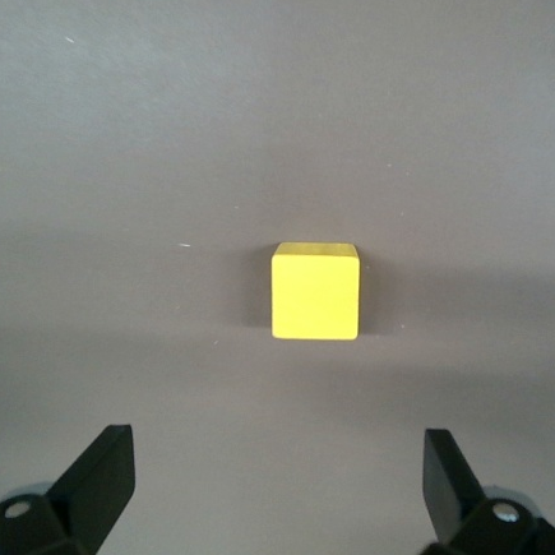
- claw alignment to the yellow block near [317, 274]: right: 1.3 centimetres / up: 3.8 centimetres
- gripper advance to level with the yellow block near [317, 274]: 12.1 centimetres
